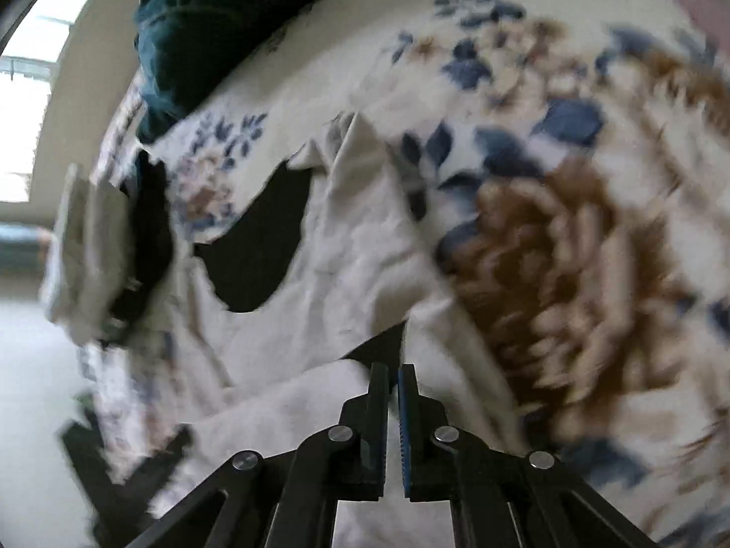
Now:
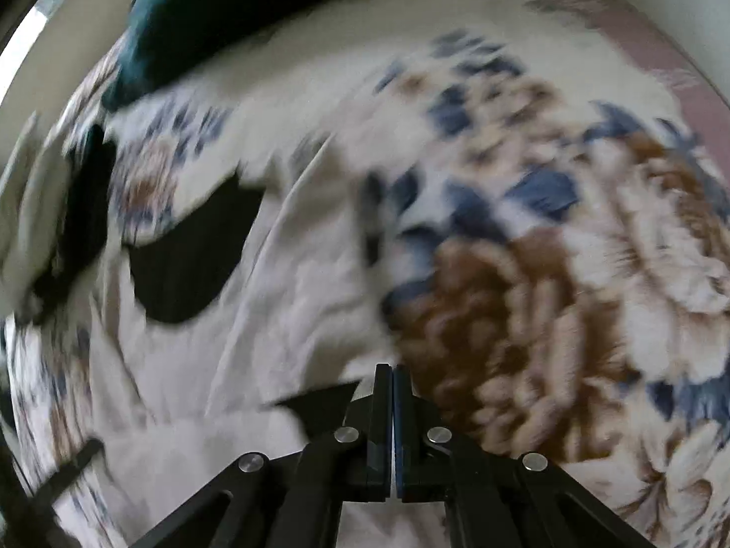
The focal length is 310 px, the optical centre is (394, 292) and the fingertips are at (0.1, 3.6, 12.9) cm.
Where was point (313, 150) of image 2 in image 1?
[346, 126]
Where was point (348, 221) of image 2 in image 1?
[391, 182]
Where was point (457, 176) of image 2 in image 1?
[483, 124]
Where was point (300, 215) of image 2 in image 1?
[345, 185]
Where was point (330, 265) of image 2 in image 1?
[380, 223]
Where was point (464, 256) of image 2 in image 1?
[503, 196]
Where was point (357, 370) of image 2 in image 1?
[416, 314]
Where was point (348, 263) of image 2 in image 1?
[397, 219]
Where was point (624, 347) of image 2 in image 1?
[678, 265]
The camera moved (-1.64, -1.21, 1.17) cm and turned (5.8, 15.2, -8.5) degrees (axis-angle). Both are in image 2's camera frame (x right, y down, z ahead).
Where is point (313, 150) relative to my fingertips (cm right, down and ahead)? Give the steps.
In image 1: (346, 126)
Lens distortion: too large to triangulate
Depth by eye ≈ 16.4 cm
Right of the camera ≈ -4.8 cm
Down from the camera ≈ -8.3 cm
From the fingertips = (right, down, depth) - fingertips = (-4.8, -8.3, 16.4) - (0.1, 3.6, 12.9) = (-4.9, -11.9, 3.5) cm
Between the fingers? no
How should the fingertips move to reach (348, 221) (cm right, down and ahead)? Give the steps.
In image 1: (391, 182)
Lens distortion: small
Corrected for the turn = (391, 182) rotated by (-5.8, -15.2, 8.5) degrees = (323, 208)
Disparity in x = 323 - 348 = -25 px
Pixels from centre = 323 - 394 = -71 px
Depth = (focal length × move right - pixels from centre × move ahead) / disparity = (310 × (-1.64) - (-71) × 1.17) / (-25) = (-508.4 - (-83.07)) / (-25) = -425.33 / (-25) = 17.0 cm
Right of the camera = (x - centre x) × depth / focal length = (348 - 394) × 17.0 / 310 = -2.5 cm
Down from the camera = (y - centre y) × depth / focal length = (221 - 292) × 17.0 / 310 = -3.9 cm
From the fingertips = (right, down, depth) - fingertips = (-2.5, -3.9, 17.0) - (0.1, 3.6, 12.9) = (-2.6, -7.5, 4.1) cm
Between the fingers? no
